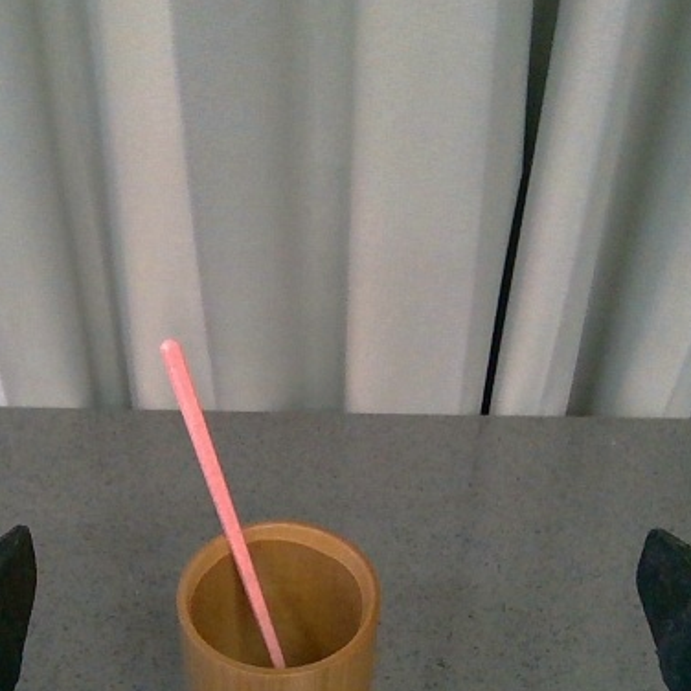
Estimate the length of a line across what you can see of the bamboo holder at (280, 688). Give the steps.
Actual size ≈ 7.2 cm
Opposite edges: (186, 668), (372, 668)
Size in pixels = 372 - 186 = 186 px
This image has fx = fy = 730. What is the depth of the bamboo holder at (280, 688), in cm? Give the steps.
Distance = focal length * actual size / size in pixels = 730 * 7.2 / 186 = 28.3 cm
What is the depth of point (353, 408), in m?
0.659
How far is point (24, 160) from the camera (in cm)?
54.9
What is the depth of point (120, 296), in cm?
63.1
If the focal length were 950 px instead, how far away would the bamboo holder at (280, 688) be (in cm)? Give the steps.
Distance = focal length * actual size / size in pixels = 950 * 7.2 / 186 = 36.8 cm
